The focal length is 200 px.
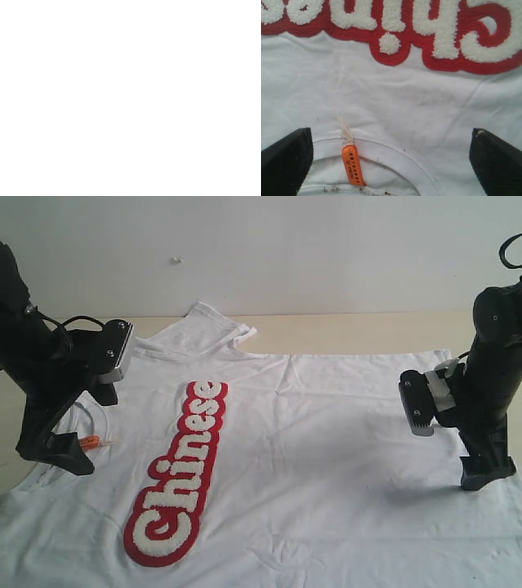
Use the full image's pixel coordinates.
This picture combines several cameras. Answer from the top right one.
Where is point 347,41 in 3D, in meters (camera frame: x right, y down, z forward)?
(-0.041, -0.045, 0.189)

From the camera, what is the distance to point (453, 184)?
0.660ft

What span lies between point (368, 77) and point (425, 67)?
5.5 centimetres

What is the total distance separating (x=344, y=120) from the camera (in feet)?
0.661

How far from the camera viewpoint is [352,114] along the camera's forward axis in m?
0.200

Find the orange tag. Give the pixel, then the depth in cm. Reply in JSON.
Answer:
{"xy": [352, 165], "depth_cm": 19.2}

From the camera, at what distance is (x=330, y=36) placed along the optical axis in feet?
0.622

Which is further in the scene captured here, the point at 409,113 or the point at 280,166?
the point at 409,113

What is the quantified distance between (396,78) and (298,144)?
110mm

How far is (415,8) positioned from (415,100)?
84 millimetres

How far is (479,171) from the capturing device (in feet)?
0.359

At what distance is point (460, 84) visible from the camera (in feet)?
0.616

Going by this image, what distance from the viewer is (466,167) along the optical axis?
0.652 feet

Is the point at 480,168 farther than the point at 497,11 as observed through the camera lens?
No

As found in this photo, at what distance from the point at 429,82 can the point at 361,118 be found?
0.075m

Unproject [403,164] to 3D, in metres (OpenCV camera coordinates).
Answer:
(0.012, 0.076, 0.202)

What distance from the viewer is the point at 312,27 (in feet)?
0.620

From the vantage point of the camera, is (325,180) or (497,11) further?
(325,180)
